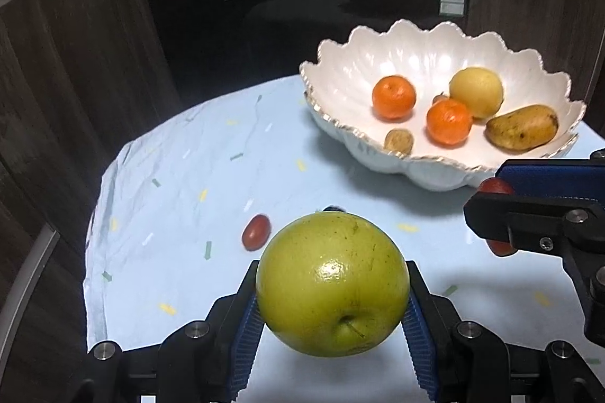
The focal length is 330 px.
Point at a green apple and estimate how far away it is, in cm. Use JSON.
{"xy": [334, 284], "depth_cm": 8.1}
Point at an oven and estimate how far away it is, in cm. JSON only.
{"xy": [305, 6], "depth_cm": 49.6}
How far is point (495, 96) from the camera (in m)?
0.292
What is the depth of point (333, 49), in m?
0.349
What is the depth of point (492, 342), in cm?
6.8
